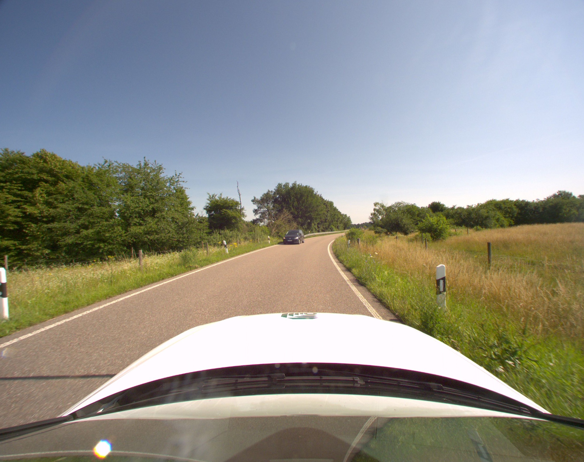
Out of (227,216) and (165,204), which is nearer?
(165,204)

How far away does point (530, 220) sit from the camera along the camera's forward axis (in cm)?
6026

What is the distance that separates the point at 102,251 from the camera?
61.1ft

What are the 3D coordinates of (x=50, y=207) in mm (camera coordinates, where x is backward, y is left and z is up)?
(-17390, 19533, 1752)

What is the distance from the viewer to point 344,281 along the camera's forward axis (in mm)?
6559

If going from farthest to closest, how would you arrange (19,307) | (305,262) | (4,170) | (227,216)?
1. (227,216)
2. (4,170)
3. (305,262)
4. (19,307)

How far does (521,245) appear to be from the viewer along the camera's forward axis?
16580mm

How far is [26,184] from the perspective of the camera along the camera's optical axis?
59.2 feet

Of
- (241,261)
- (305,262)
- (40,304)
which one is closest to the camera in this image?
(40,304)

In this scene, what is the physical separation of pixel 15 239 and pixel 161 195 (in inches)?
422

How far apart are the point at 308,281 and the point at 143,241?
21924mm

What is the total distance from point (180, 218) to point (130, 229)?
5361mm

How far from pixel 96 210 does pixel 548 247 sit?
32.2 meters

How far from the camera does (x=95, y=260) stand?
60.4ft

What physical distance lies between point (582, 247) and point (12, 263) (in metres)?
39.5

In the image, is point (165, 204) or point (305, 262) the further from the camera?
point (165, 204)

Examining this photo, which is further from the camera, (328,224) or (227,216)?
(328,224)

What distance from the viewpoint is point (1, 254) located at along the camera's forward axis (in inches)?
619

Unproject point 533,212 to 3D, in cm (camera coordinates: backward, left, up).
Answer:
(-5994, -6513, 468)

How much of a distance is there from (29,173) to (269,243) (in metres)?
20.0

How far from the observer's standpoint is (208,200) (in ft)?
105

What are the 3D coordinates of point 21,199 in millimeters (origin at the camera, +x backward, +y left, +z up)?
(-16468, 20715, 2279)

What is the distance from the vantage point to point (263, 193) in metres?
51.3
